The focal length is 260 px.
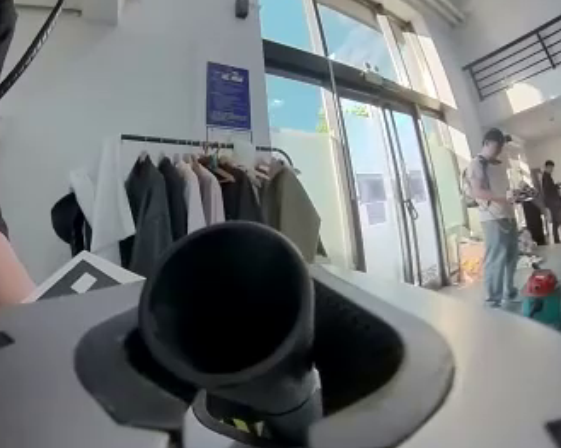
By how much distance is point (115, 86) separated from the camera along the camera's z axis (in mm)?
1144

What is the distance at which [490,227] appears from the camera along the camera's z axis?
2062mm

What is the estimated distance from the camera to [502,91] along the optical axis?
3617 mm

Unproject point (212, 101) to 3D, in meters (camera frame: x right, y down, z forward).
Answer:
(-0.434, -0.753, 1.446)

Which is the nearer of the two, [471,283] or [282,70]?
[282,70]

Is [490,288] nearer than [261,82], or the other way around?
[261,82]

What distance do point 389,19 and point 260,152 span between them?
14.485 ft

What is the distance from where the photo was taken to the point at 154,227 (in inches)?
34.99

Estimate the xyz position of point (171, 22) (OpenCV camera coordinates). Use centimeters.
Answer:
(-75.3, -131.2, 128.7)

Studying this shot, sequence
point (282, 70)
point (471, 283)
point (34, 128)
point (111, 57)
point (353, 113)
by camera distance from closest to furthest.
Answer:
1. point (34, 128)
2. point (111, 57)
3. point (282, 70)
4. point (353, 113)
5. point (471, 283)

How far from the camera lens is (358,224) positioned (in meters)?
2.474

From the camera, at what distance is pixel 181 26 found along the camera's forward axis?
1326mm

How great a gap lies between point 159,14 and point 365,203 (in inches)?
97.34

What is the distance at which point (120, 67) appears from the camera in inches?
45.19

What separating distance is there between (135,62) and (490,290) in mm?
3425

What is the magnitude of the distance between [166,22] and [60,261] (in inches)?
62.29

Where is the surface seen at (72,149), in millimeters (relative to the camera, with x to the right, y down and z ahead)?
(-1067, -317, 1055)

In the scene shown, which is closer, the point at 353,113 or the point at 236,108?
the point at 236,108

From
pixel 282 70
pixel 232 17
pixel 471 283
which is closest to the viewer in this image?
pixel 232 17

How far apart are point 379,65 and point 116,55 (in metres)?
3.390

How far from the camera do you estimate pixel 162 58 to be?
50.28 inches

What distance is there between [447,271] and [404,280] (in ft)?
3.039

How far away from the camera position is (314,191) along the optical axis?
7.554 feet
